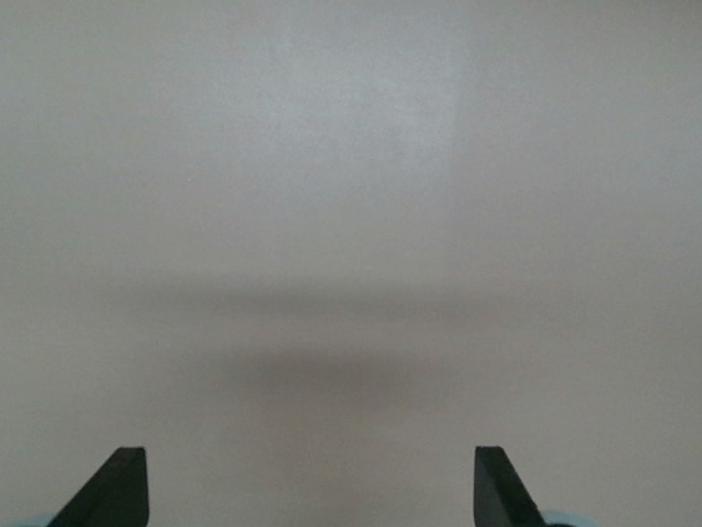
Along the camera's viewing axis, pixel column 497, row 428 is 62.2cm out.
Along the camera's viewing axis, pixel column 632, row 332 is 61.1cm out.
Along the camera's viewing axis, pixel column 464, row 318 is 60.4cm out.
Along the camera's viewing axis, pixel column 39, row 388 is 60.2cm out.
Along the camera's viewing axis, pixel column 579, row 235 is 59.4cm out.
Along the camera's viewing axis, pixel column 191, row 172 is 57.4cm out.
